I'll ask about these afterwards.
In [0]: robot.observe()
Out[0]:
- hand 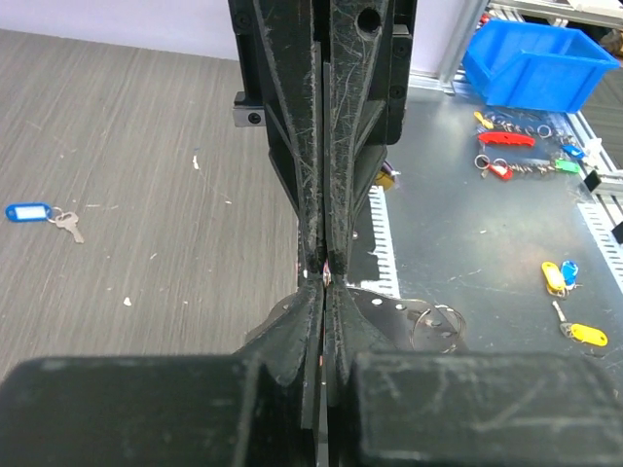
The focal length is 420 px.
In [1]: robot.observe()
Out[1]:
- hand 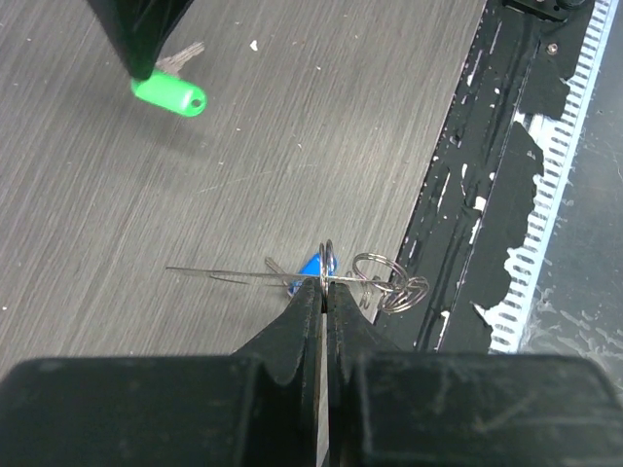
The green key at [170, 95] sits 10.7 in from the camera.
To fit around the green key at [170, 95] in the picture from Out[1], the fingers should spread 0.9 in.
